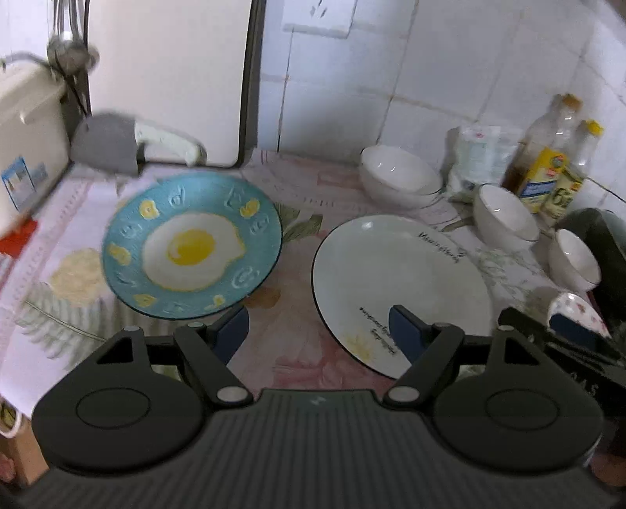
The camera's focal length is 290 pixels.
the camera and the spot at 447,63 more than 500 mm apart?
No

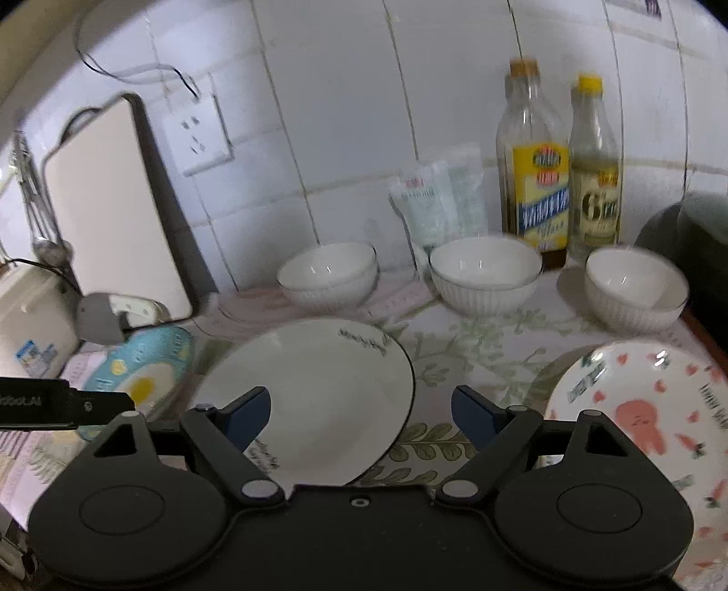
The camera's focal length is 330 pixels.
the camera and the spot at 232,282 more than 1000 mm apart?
No

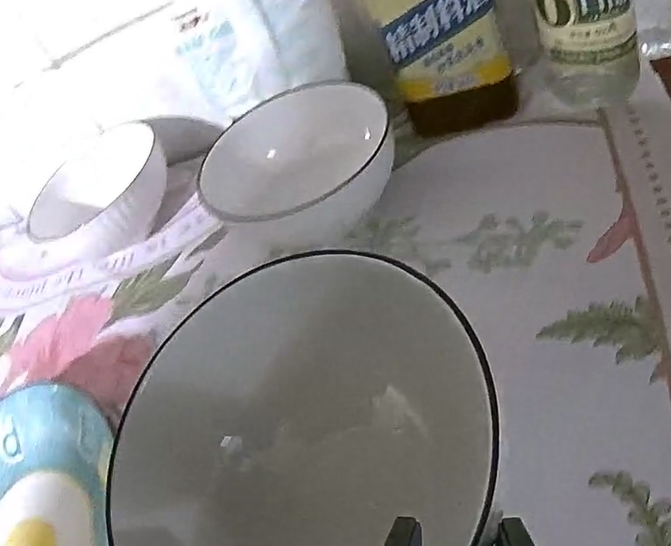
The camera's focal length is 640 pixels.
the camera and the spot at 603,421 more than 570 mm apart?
No

